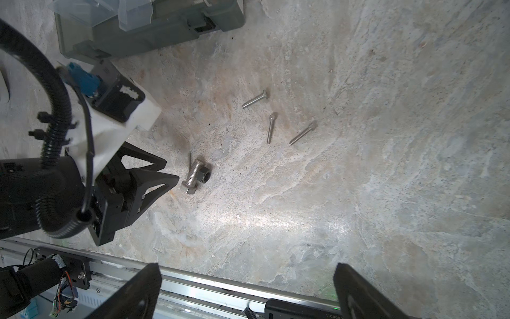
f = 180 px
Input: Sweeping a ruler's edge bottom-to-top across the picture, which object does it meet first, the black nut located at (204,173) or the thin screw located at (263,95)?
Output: The black nut
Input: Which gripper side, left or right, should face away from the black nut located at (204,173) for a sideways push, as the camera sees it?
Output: Right
